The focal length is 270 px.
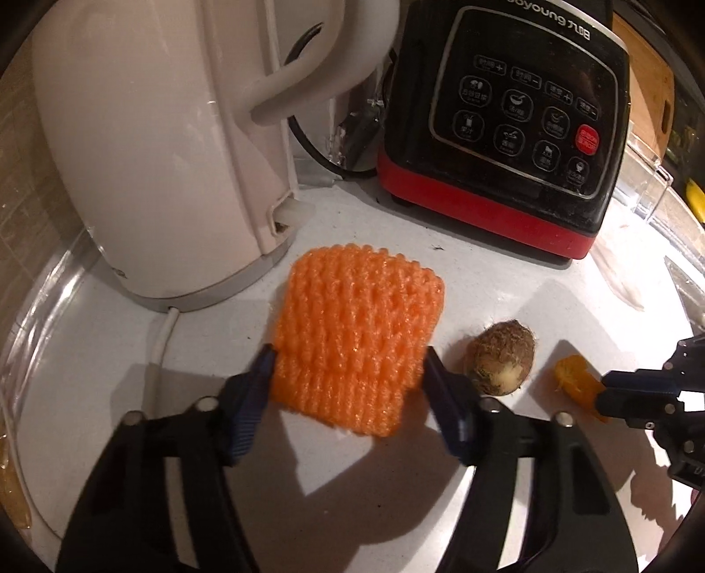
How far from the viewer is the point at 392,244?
159 mm

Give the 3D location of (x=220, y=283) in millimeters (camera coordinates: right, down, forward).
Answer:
(-56, -1, 110)

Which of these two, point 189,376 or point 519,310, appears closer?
point 189,376

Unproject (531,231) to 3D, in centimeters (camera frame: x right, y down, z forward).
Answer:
(11.2, -3.4, 13.6)

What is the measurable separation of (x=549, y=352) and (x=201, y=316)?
0.613 feet

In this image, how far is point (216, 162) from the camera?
0.235 feet

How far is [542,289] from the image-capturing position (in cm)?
14.2

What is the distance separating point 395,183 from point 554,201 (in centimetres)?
10.2

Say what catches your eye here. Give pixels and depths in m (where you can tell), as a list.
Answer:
- pale electric kettle (154, 145): 0.056 m
- orange foam fruit net (356, 338)

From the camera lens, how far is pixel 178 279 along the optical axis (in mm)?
96

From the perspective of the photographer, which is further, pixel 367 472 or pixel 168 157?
pixel 367 472

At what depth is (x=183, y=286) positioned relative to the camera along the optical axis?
0.100m

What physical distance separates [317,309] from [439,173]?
108mm

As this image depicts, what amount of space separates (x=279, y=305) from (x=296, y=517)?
0.098m

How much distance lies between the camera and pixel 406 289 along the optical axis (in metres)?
0.102

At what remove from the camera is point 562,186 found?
110mm

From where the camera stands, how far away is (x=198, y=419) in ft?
0.213

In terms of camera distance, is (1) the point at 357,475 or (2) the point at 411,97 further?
(2) the point at 411,97
